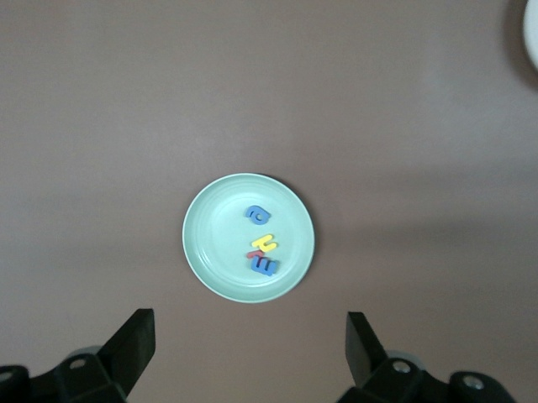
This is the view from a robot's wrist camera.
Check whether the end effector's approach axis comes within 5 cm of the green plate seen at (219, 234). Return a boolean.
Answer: false
